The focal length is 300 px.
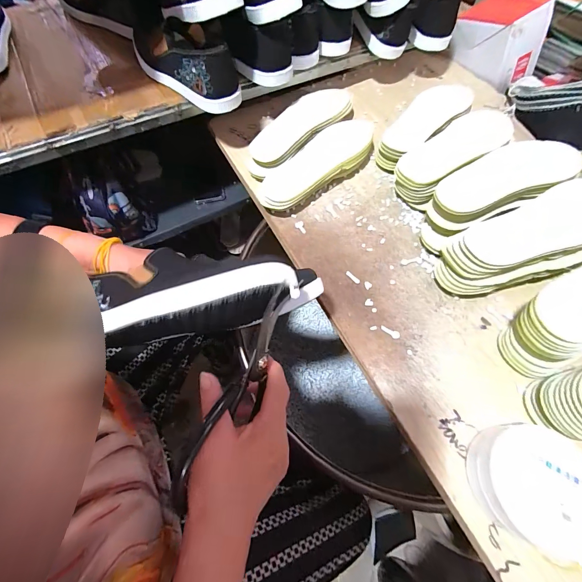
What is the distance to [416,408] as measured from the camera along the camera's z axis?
1.259 ft

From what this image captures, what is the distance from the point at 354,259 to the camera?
469 millimetres

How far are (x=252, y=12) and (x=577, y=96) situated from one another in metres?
0.567

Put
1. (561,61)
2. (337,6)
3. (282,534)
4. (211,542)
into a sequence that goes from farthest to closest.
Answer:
(561,61), (337,6), (282,534), (211,542)

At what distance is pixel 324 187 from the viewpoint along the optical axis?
525 mm

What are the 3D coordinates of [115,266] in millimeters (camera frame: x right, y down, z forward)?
(-186, -28, 305)

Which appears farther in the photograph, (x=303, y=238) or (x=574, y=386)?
(x=303, y=238)

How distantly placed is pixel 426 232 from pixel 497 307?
0.471 feet

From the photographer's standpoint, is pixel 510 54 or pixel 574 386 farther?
pixel 510 54

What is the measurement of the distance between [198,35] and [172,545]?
714 mm

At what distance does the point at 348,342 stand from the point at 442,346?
124 mm

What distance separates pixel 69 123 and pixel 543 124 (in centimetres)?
83.7

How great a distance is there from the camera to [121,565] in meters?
0.198

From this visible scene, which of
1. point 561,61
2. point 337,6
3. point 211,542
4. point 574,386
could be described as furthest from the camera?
point 561,61

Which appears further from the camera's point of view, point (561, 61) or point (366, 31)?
point (561, 61)

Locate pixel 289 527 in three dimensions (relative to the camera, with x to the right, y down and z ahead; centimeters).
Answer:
(-0.4, 30.4, 41.5)

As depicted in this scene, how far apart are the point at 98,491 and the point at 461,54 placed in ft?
3.205

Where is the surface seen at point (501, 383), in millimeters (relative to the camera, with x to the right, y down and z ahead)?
(260, 112, 404)

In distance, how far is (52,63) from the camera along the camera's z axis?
19.93 inches

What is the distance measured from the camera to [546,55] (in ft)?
3.208

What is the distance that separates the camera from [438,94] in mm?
567

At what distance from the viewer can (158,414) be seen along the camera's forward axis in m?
0.454

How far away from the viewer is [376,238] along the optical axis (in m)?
0.488
